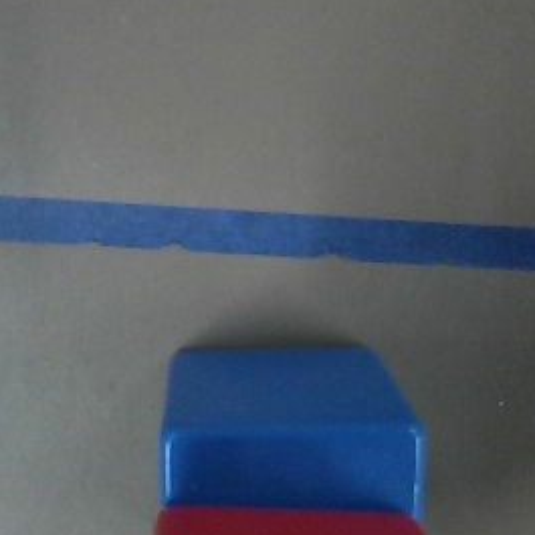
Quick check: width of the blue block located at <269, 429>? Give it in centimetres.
4.8cm
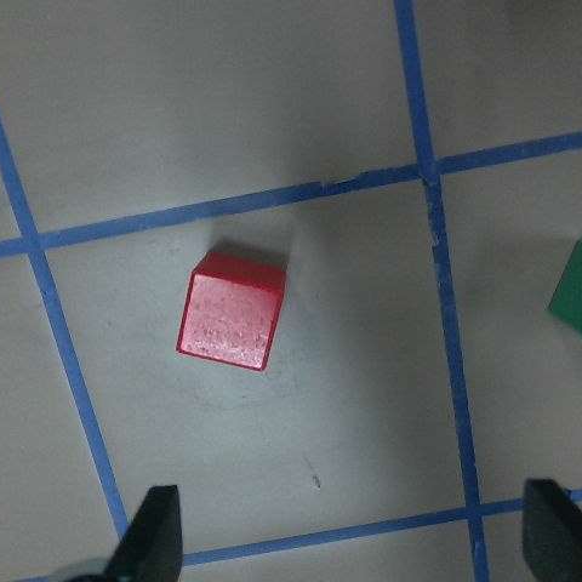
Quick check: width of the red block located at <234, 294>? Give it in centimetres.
4.8cm
